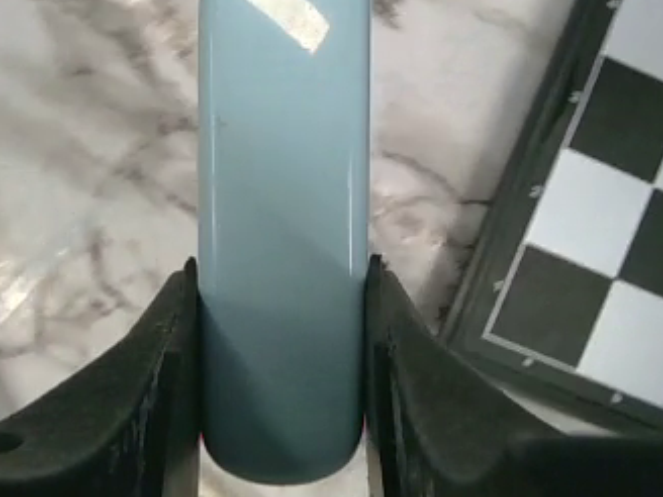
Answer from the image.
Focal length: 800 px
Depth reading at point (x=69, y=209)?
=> I'd estimate 283 mm.
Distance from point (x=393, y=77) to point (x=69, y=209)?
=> The distance is about 126 mm.
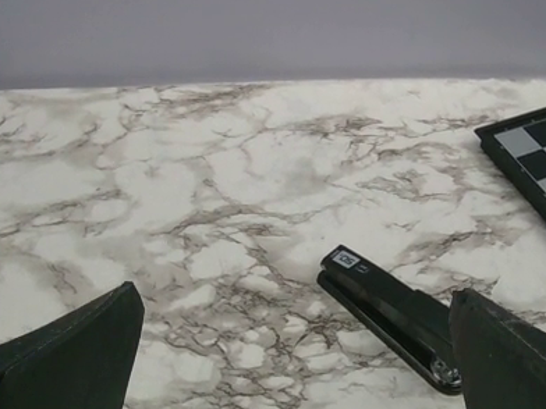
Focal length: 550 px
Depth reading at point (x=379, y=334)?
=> I'd estimate 433 mm.
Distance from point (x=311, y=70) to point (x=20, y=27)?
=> The distance is about 321 mm.
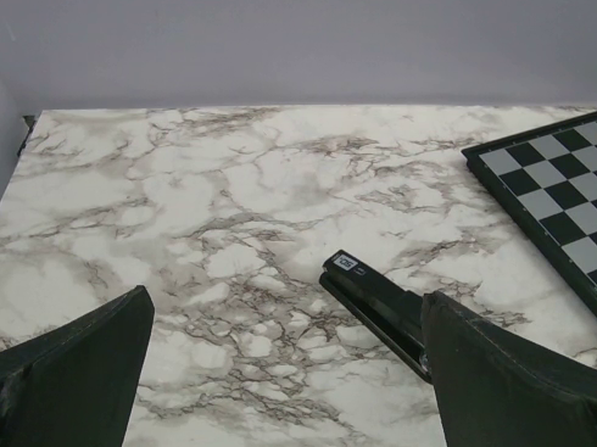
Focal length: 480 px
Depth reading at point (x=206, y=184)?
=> I'd estimate 554 mm.
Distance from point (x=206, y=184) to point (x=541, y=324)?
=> The distance is about 381 mm.
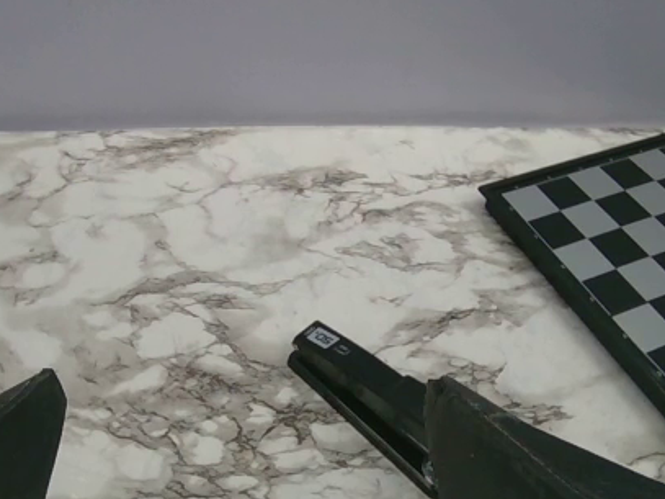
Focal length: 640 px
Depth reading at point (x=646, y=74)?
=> I'd estimate 672 mm.
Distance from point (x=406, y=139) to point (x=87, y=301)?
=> The distance is about 347 mm.
